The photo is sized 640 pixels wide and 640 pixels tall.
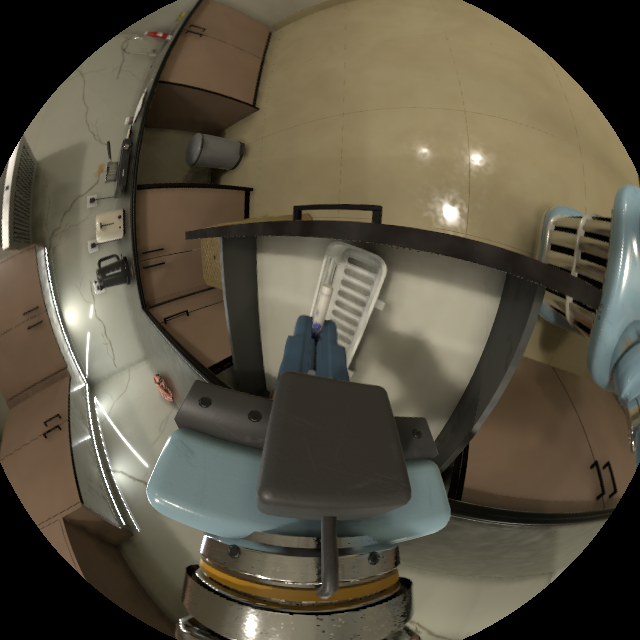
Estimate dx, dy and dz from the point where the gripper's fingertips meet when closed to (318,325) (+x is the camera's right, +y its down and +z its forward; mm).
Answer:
(4, -6, -20)

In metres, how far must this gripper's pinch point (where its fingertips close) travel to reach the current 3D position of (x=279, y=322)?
0.354

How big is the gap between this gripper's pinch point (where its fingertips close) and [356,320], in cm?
23.0

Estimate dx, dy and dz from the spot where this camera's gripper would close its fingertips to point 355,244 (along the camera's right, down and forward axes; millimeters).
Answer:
(64, -137, 178)

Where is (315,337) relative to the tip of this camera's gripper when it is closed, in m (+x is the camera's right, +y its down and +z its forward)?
(0.002, 0.002, -0.016)

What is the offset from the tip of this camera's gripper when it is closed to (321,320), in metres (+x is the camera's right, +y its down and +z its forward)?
(0.006, -0.010, -0.022)

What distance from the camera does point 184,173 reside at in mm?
1176

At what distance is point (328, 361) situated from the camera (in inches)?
4.40

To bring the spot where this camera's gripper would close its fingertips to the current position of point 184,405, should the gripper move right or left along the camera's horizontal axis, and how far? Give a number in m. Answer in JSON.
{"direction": "left", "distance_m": 0.040}

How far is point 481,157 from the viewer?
49.4 centimetres

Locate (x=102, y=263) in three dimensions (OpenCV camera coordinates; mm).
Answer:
(-1521, -395, 871)

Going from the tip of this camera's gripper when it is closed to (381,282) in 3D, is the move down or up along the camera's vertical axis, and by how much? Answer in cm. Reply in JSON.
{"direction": "up", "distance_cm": 6.3}

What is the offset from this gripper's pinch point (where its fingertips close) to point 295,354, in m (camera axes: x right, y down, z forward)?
(-0.008, 0.008, -0.049)

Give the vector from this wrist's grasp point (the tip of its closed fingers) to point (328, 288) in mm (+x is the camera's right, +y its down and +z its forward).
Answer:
(10, -29, -32)

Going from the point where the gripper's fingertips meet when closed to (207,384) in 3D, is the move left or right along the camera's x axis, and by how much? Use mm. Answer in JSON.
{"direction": "left", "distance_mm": 36}

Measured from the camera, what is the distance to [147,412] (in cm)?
89.1

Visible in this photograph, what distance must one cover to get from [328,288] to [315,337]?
3.6cm

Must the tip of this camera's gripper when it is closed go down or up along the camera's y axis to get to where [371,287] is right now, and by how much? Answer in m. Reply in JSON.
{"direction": "up", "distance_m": 0.064}
